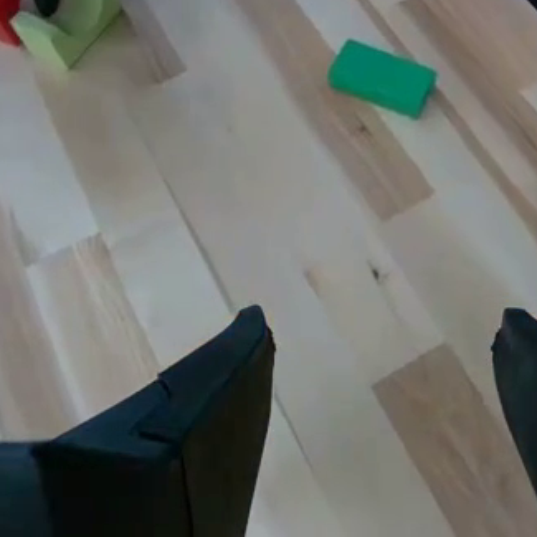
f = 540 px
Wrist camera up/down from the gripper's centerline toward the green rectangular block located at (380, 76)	up
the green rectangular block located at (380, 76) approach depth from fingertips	0.242 meters
